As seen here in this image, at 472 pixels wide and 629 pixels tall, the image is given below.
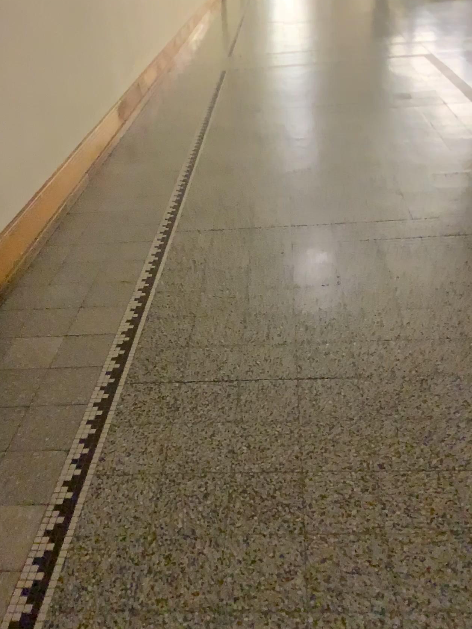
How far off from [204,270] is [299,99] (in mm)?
2808

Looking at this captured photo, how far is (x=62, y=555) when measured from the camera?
1.52m

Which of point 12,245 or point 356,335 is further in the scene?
point 12,245

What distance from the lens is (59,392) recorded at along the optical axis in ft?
6.71

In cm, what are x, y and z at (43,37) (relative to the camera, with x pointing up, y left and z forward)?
(150, 104, 320)

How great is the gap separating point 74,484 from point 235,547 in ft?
1.68

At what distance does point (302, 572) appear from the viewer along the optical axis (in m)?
1.41

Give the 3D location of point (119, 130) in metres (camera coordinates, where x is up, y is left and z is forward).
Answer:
(1.42, 0.90, 4.56)

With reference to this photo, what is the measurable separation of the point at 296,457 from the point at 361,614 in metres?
0.48

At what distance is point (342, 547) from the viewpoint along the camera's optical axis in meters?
1.46

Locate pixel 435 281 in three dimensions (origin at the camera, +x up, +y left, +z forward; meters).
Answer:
(0.13, -0.81, 2.41)

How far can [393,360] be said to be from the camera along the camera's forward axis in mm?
2024

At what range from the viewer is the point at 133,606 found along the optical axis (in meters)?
1.39

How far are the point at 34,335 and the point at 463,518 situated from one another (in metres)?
1.66

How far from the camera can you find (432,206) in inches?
118

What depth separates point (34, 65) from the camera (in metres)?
3.07

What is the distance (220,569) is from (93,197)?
2575 millimetres

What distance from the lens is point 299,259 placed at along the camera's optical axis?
268 centimetres

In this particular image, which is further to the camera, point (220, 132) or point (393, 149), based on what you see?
point (220, 132)

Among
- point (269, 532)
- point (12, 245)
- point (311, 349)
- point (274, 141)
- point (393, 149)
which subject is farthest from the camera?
point (274, 141)

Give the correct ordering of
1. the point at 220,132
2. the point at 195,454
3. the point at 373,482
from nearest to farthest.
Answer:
the point at 373,482
the point at 195,454
the point at 220,132

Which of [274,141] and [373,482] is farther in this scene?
[274,141]

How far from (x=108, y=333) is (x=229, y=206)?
3.99ft
